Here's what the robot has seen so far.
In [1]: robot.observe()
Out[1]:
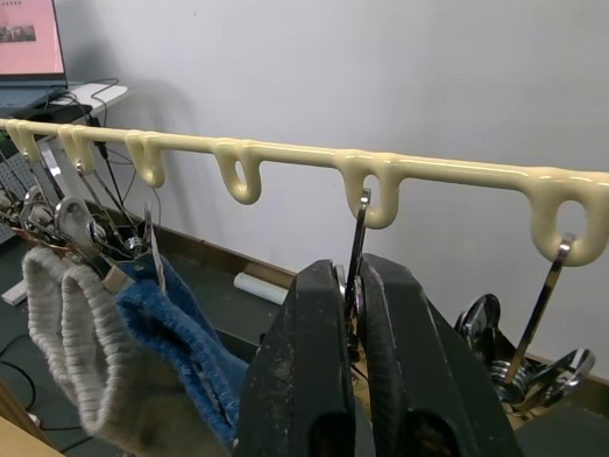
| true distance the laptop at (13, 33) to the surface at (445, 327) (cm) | 136.5 |
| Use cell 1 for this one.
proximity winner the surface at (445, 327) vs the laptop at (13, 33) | surface at (445, 327) |
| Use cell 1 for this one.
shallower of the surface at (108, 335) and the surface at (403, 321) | surface at (403, 321) |
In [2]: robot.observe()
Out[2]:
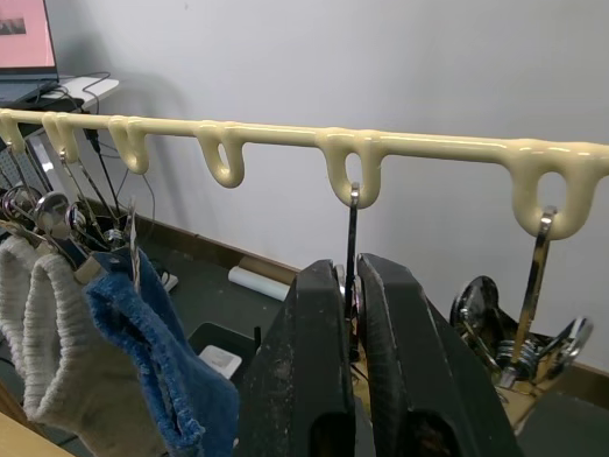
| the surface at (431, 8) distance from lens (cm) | 74.7 |
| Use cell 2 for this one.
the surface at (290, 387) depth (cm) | 6.4 |
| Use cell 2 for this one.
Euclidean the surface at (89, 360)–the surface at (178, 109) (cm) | 101.8 |
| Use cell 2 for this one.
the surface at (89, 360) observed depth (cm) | 23.8 |
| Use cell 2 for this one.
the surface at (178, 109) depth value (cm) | 116.1 |
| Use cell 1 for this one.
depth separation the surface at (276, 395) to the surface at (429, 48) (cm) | 71.5 |
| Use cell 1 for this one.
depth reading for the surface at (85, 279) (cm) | 18.0 |
